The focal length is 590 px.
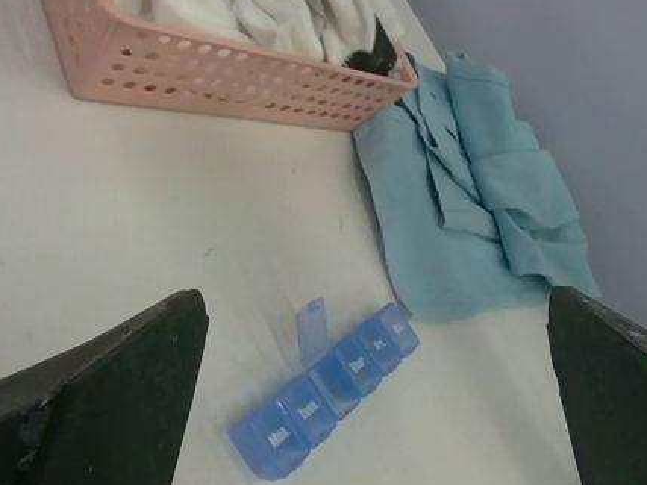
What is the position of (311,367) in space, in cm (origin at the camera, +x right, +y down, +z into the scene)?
(-0.7, 7.8, 37.6)

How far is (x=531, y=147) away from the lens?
0.694m

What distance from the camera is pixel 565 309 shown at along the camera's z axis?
0.129 metres

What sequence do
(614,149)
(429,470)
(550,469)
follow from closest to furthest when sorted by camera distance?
(429,470) → (550,469) → (614,149)

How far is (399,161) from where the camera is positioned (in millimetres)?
540

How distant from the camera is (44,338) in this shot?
1.017 feet

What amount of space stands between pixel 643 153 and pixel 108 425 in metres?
0.752

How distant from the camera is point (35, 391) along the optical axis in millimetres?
91

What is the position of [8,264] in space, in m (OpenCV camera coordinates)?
(-0.160, 0.011, 0.317)

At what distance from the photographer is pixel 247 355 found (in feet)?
1.241

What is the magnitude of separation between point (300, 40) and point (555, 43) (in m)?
0.459

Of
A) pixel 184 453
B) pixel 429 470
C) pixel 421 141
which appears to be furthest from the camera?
pixel 421 141

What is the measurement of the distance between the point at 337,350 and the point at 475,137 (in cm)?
35.6

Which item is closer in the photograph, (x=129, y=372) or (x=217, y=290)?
(x=129, y=372)

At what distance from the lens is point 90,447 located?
95 mm

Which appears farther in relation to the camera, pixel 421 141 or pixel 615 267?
pixel 615 267

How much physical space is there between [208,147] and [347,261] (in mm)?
139

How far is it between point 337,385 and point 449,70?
42.7 centimetres

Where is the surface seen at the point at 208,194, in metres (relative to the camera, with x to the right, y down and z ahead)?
(-0.080, -0.034, 0.423)

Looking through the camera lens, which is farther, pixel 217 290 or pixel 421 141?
pixel 421 141

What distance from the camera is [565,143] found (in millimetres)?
762

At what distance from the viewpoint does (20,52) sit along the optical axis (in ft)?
1.260

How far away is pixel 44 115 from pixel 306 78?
0.183 meters
